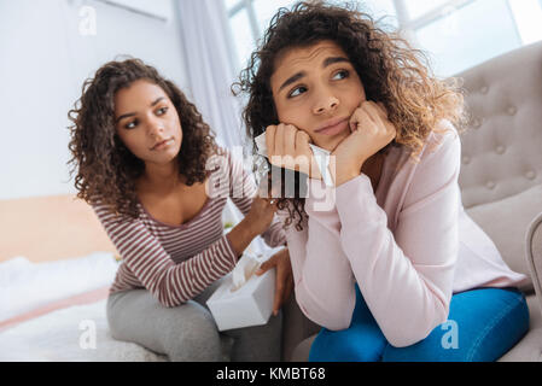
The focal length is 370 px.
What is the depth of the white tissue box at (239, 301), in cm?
74.9
